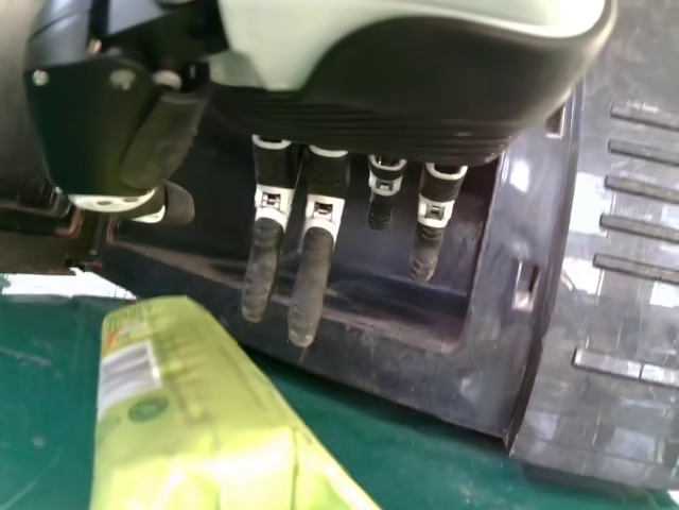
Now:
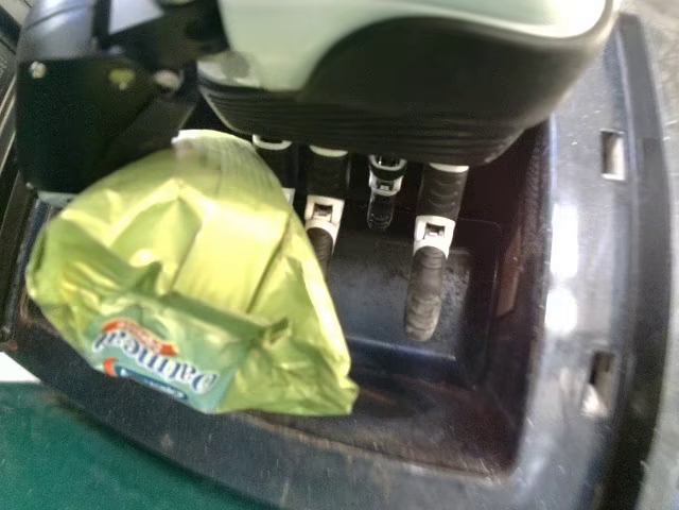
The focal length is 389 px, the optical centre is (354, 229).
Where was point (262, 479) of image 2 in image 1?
[287, 344]
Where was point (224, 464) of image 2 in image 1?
[262, 335]
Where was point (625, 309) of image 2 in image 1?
[549, 232]
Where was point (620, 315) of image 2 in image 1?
[545, 235]
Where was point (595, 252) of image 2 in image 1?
[530, 189]
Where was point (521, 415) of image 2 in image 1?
[467, 303]
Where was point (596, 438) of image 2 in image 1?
[523, 326]
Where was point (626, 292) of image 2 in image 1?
[551, 219]
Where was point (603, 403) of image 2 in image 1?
[531, 302]
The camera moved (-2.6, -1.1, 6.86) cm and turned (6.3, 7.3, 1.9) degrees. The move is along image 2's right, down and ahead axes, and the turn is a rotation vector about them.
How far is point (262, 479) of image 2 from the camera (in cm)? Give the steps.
Match in image 1: (287, 344)
Lens distortion: too large to triangulate
Estimated depth: about 14.0 cm
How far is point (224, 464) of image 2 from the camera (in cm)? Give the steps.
Match in image 1: (262, 335)
Lens distortion: too large to triangulate
Estimated depth: about 14.5 cm
